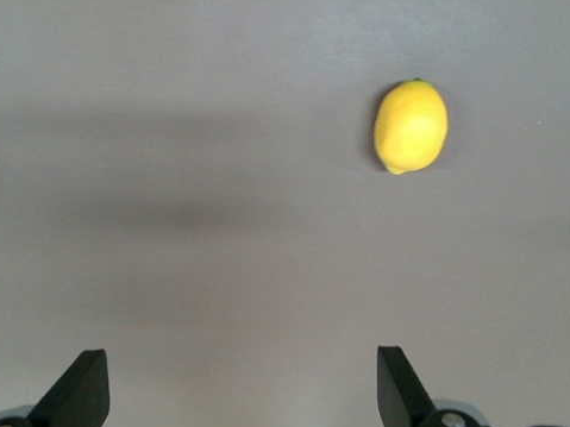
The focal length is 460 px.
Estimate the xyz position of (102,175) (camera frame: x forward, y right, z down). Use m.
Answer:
(0.485, -0.195, -0.041)

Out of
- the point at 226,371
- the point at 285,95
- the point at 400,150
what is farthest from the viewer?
the point at 226,371

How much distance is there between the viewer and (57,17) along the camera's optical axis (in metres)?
0.434

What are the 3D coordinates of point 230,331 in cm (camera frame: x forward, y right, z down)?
(54.5, -6.4, 13.7)

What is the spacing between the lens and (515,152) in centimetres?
48.0

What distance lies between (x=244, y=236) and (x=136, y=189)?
0.127 metres

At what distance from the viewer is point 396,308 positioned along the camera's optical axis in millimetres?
536

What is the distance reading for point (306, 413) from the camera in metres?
0.582

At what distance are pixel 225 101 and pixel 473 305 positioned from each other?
35.8 centimetres

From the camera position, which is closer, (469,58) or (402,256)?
(469,58)

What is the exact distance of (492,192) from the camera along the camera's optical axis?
49.3 cm

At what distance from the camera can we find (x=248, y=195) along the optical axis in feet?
1.618

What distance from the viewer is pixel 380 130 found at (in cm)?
43.3

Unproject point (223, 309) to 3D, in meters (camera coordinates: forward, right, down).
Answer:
(0.536, -0.072, 0.111)

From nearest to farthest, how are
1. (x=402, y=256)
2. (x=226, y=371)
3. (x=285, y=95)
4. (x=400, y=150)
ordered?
(x=400, y=150)
(x=285, y=95)
(x=402, y=256)
(x=226, y=371)

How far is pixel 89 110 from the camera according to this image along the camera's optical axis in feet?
1.519

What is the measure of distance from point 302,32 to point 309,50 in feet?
0.060

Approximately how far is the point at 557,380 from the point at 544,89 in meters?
0.347

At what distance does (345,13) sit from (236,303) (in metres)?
0.333

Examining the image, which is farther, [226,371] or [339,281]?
[226,371]

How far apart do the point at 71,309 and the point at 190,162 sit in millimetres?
231

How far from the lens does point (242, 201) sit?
1.625ft

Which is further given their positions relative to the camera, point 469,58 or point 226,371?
point 226,371
